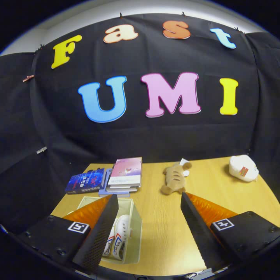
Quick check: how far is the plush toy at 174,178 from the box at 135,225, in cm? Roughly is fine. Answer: 33 cm
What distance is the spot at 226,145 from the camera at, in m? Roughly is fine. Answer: 0.81 m
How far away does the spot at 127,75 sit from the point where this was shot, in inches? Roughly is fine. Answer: 27 in
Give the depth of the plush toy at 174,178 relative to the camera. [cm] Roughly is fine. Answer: 58 cm
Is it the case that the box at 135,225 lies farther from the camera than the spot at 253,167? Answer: no
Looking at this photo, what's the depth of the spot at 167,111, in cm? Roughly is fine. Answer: 77 cm
